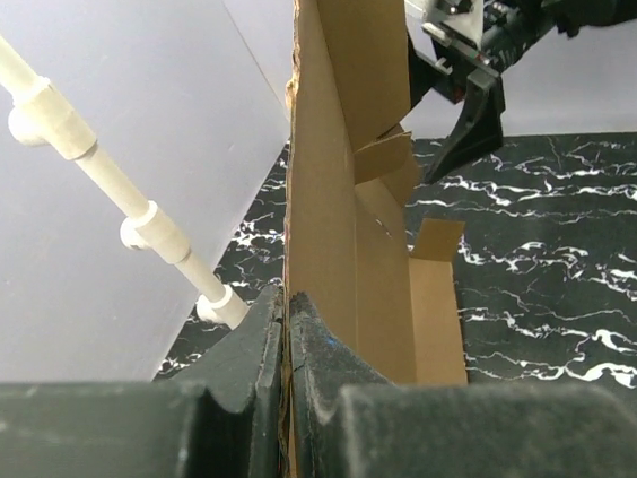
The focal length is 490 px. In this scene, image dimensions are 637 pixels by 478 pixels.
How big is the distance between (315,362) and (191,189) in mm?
782

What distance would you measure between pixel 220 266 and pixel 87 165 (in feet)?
1.558

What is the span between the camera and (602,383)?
532 mm

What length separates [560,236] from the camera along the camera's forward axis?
65.8 cm

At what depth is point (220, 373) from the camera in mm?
81

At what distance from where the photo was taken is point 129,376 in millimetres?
742

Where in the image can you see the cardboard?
[356, 224]

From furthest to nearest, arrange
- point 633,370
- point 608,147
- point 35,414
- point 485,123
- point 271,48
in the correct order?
1. point 271,48
2. point 608,147
3. point 633,370
4. point 485,123
5. point 35,414

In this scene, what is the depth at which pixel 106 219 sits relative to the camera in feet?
2.286

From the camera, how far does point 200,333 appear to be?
793mm

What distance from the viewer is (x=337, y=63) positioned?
333mm

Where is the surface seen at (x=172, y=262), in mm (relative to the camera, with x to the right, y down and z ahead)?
(-155, 25, 511)

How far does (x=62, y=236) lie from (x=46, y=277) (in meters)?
0.058

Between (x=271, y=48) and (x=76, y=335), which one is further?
(x=271, y=48)

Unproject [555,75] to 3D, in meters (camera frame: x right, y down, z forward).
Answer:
(0.349, -0.242, 0.736)

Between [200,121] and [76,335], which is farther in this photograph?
[200,121]

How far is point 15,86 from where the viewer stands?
0.363 metres

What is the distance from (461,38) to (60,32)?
1.686 ft
